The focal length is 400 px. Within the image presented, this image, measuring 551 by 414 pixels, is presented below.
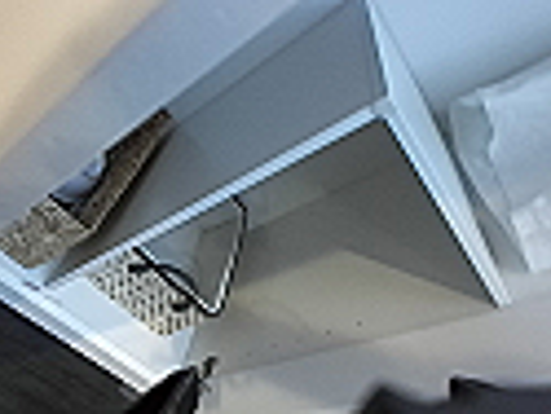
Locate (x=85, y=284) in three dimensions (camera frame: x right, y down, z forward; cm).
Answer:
(-41.6, 16.9, 83.3)

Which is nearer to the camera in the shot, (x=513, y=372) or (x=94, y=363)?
(x=513, y=372)

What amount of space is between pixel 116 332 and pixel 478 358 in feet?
2.303

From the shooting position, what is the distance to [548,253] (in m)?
0.575

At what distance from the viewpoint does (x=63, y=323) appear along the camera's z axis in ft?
2.574

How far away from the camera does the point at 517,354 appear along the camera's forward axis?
0.575 metres

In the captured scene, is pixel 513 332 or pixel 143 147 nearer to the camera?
pixel 513 332

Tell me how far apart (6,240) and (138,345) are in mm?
376

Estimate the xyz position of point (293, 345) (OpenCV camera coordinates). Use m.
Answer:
(0.035, 0.281, 0.797)

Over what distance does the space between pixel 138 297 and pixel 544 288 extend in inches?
29.37

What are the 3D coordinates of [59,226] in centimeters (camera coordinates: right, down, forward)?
(-36.8, 3.4, 64.5)

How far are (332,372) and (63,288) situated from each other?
563mm

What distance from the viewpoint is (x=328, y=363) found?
2.402ft

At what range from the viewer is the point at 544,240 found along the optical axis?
568mm

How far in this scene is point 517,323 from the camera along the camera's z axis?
1.956 feet

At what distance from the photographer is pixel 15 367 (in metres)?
0.731

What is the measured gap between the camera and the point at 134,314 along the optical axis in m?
0.900

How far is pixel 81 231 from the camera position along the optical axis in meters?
0.651

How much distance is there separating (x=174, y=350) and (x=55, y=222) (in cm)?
48.0

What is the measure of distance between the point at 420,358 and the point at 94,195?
686mm
